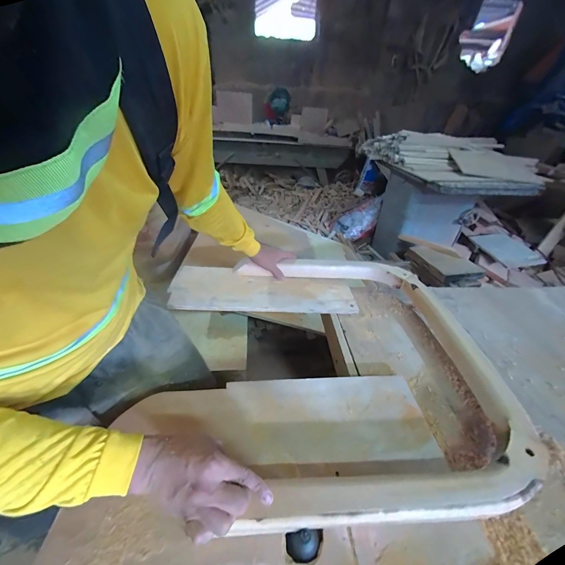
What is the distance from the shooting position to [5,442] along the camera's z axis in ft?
0.786

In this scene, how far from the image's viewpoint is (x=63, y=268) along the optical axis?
0.664 feet

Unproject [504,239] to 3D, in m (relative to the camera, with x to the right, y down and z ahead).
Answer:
(1.755, -0.342, 1.970)

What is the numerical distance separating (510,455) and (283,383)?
13.88 inches

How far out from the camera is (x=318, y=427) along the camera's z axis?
16.36 inches

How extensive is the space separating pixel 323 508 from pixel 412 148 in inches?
79.16

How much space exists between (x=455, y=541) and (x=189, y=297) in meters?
0.617

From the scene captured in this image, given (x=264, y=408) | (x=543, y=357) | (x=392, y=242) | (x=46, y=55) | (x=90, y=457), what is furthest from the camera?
(x=392, y=242)

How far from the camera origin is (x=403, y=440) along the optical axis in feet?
1.305

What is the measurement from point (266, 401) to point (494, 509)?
33.0 centimetres

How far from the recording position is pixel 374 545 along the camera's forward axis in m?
0.309

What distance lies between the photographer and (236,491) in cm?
28.2

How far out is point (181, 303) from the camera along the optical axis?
0.612 meters

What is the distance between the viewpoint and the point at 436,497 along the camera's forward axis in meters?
0.315

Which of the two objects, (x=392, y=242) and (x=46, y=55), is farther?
(x=392, y=242)

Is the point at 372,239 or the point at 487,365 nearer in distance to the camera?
the point at 487,365

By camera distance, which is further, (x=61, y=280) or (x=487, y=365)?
(x=487, y=365)

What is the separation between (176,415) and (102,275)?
0.951 feet

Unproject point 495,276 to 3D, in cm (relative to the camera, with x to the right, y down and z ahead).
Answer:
(160.0, -4.3, 187.1)

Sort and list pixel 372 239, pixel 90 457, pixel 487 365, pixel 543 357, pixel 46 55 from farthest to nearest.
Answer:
pixel 372 239 > pixel 543 357 > pixel 487 365 > pixel 90 457 > pixel 46 55

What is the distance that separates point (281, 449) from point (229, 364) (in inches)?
18.76

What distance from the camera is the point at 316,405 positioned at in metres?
0.445

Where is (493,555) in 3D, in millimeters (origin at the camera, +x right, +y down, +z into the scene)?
(257, 331, 303)
